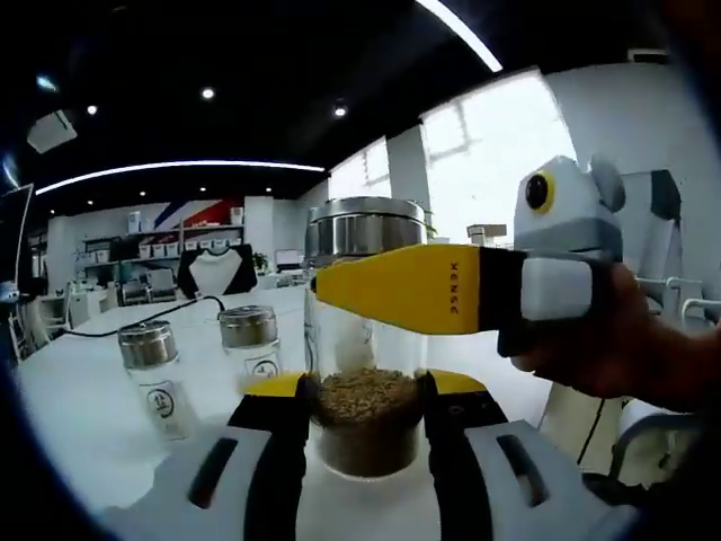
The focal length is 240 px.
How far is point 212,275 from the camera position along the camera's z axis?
103.7 centimetres

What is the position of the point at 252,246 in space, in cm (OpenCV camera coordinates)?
(-249.5, -50.1, 467.1)

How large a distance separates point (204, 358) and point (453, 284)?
340 mm

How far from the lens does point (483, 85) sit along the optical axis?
5.825 ft

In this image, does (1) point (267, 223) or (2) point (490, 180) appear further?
(1) point (267, 223)

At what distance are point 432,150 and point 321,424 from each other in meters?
3.012

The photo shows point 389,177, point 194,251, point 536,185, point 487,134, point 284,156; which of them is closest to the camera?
point 536,185

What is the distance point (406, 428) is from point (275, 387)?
0.058 metres

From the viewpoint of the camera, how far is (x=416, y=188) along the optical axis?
2.778m

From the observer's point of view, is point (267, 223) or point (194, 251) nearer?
point (194, 251)

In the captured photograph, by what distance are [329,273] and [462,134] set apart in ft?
9.259

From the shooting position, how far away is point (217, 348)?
11.76 inches

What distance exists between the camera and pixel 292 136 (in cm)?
328.7

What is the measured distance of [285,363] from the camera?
261mm

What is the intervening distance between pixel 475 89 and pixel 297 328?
9.455 ft

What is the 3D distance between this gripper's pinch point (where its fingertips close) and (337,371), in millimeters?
44

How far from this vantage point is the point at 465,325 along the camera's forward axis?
6.1 cm

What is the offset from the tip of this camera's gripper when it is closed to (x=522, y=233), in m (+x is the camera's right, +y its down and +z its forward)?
(0.104, -0.074, 0.007)

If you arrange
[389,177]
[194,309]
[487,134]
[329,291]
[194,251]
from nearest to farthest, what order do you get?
[329,291] → [194,309] → [194,251] → [487,134] → [389,177]

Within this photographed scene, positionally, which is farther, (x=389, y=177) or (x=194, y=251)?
(x=389, y=177)

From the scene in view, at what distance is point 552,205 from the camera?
10.2cm

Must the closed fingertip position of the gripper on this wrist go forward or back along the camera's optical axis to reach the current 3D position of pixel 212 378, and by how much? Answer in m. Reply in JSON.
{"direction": "forward", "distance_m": 0.080}

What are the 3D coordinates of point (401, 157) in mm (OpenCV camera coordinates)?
(441, -1502, 2906)

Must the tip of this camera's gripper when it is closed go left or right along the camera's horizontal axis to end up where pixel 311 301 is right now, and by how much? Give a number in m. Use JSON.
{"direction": "left", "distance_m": 0.019}

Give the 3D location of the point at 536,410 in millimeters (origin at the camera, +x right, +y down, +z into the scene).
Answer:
(124, 104, 118)

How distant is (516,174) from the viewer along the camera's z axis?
5.968 feet

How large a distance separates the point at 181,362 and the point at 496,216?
8.090ft
